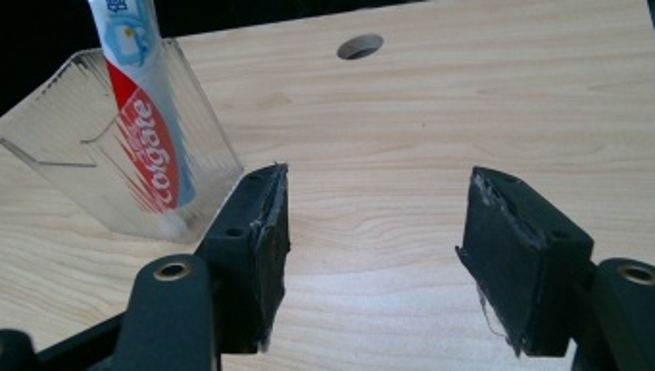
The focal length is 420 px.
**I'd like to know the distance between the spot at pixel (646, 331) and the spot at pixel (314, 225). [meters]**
0.234 meters

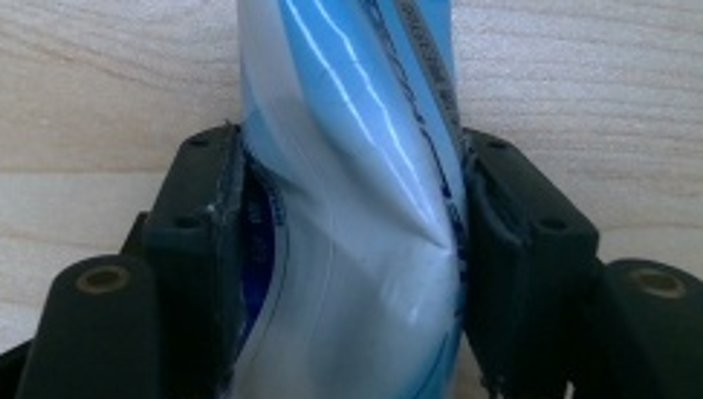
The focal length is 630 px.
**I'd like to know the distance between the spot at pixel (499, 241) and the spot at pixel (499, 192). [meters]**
0.007 meters

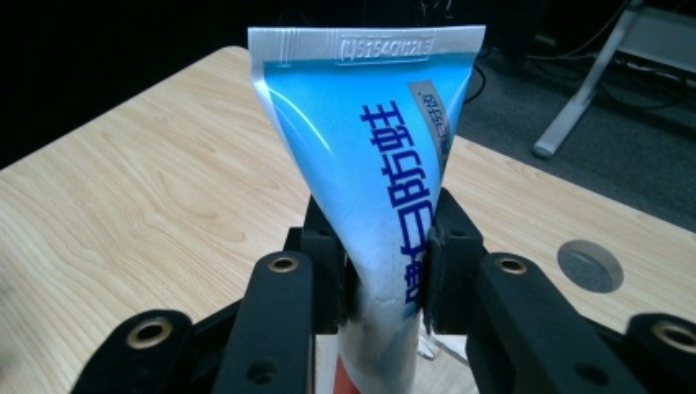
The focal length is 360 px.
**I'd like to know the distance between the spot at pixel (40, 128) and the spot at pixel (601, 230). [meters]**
0.875 meters

